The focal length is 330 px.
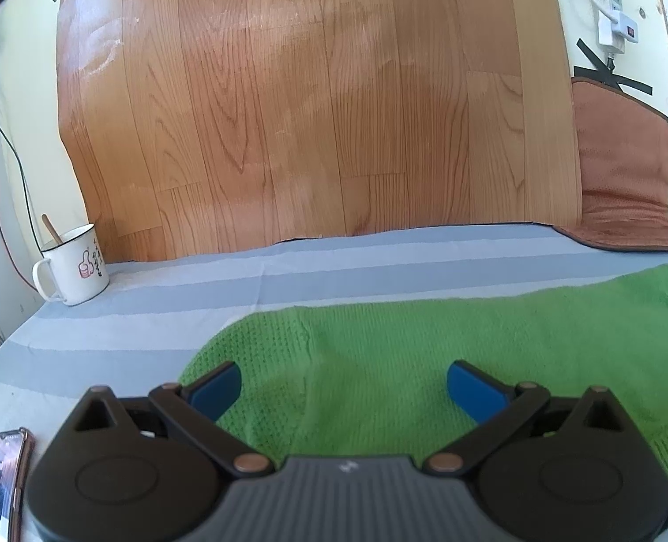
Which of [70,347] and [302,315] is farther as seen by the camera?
[70,347]

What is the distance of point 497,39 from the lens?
32.6 cm

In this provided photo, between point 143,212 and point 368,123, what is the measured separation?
343 mm

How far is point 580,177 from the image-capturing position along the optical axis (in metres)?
0.384

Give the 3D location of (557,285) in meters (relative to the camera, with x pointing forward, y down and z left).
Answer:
(0.276, 0.011, -0.222)

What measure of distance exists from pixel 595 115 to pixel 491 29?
213 mm

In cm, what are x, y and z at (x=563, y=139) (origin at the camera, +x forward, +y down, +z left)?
(37.2, -19.9, -33.2)

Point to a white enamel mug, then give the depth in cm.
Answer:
(73, 268), 32.4 cm

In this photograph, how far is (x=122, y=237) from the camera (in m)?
0.444

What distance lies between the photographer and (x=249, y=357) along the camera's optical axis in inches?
6.55

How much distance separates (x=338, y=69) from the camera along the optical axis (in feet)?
1.169

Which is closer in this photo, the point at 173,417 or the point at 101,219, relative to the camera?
the point at 173,417

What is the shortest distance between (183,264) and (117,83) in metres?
0.286

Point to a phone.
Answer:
(5, 492)

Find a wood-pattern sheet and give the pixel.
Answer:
(318,118)

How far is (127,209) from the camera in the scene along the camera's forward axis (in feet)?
1.400

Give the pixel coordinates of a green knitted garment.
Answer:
(407,360)

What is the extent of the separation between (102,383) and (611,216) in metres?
0.682

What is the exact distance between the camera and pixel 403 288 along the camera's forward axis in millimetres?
299

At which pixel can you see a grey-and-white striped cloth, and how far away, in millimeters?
(164, 321), 287 millimeters

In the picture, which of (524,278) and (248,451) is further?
(524,278)

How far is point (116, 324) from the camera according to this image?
28.9 centimetres
